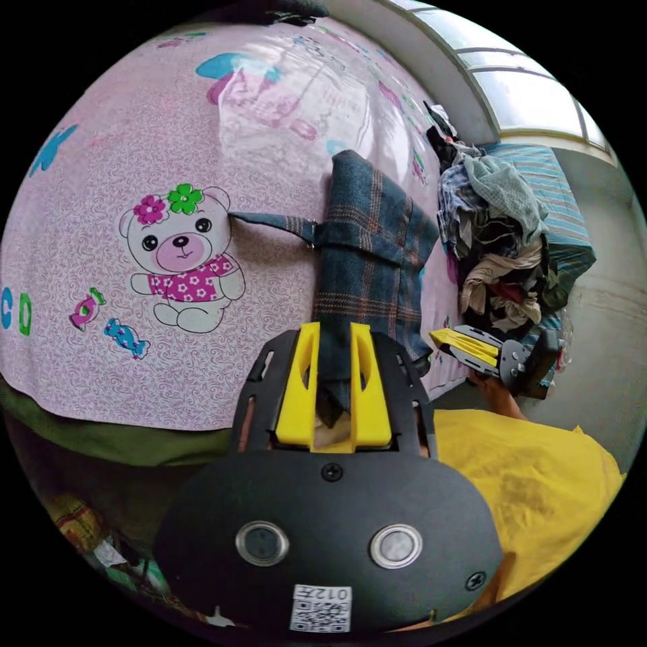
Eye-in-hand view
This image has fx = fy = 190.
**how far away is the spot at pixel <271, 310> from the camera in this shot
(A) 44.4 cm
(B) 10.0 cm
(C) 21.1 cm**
C

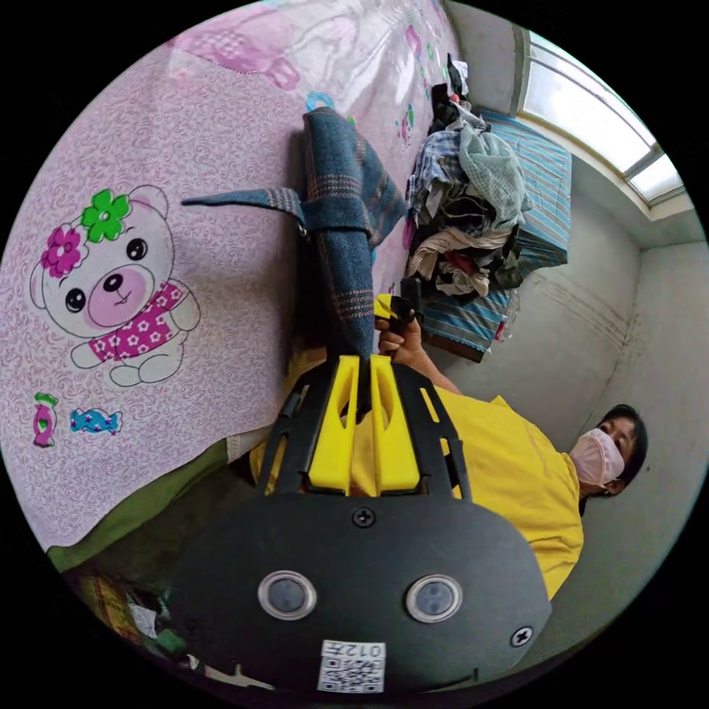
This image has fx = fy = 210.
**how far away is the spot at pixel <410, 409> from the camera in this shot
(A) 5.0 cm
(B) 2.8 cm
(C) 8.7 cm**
C

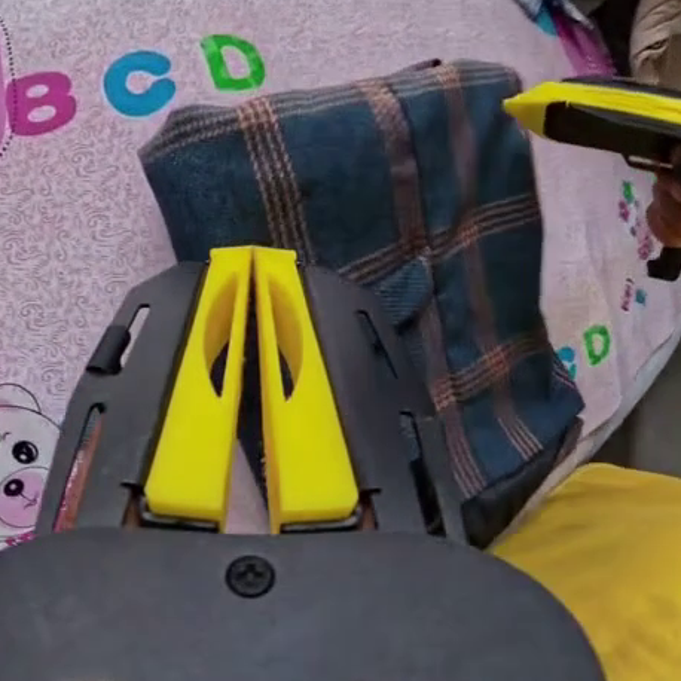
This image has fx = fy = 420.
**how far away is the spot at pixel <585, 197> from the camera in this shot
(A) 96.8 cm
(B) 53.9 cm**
B

